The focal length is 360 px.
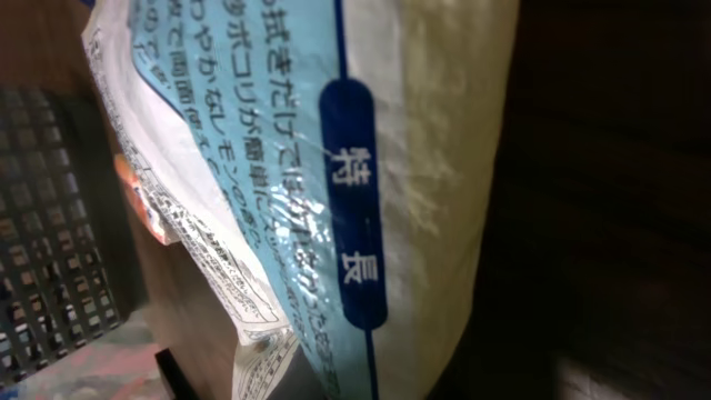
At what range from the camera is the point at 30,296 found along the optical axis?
1.458 feet

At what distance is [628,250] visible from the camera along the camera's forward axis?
6.3 centimetres

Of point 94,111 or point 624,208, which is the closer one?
point 624,208

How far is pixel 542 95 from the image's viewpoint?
6.6 centimetres

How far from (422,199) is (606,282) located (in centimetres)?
4.0

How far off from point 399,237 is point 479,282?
3.9 cm

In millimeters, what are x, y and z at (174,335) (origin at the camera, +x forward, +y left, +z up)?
(464, 230, -177)

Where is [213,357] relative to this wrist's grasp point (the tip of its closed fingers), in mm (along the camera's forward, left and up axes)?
(235, 127, -111)

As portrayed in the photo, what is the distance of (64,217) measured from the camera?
1.448 feet

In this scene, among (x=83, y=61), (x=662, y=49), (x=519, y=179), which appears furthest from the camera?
(x=83, y=61)

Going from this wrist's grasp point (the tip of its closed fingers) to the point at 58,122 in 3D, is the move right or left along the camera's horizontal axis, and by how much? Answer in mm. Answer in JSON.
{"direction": "left", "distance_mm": 343}

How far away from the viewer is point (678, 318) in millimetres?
60

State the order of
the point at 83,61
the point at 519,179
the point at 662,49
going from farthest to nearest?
the point at 83,61, the point at 519,179, the point at 662,49

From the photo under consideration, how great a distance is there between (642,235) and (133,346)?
108.7 centimetres

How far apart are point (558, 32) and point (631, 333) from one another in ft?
0.185

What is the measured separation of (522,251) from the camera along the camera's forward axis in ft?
0.255

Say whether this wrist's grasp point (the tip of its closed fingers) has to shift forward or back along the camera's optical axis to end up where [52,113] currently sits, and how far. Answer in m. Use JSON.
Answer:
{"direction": "forward", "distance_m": 0.325}

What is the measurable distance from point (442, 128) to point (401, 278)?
26mm

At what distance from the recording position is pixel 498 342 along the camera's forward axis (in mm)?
89

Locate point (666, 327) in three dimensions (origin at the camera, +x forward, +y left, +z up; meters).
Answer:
(0.062, -0.054, -0.022)

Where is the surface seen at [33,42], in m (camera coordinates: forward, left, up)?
(0.617, 0.550, 0.269)

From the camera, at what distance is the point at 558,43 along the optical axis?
0.205 ft

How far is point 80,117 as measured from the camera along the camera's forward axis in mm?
438

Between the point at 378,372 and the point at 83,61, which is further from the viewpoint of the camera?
the point at 83,61

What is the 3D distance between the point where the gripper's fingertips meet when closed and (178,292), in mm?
336

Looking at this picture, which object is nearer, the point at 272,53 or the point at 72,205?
the point at 272,53
